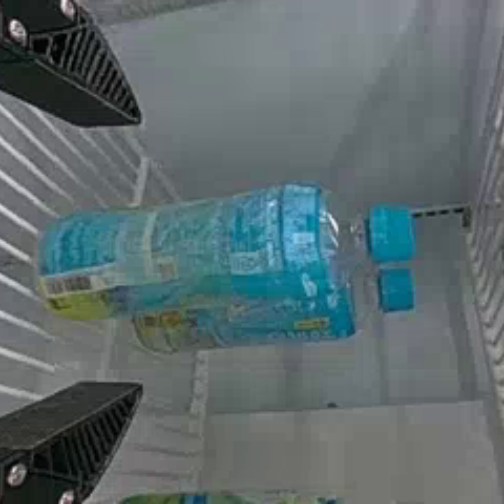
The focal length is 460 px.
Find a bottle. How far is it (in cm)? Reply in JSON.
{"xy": [246, 246], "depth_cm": 22.2}
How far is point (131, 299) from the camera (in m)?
0.24
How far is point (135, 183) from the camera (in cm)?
36.7
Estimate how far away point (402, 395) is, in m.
0.45
